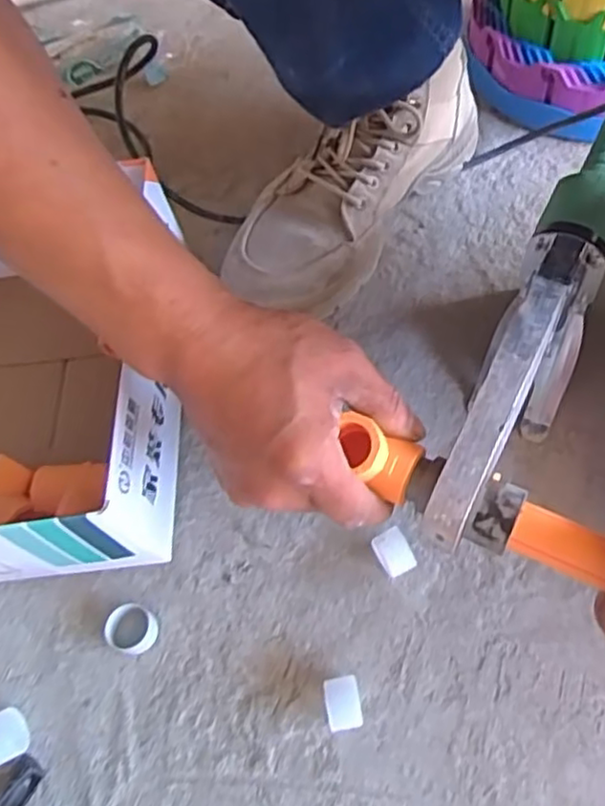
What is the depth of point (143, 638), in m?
0.410
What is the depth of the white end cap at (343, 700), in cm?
38.6
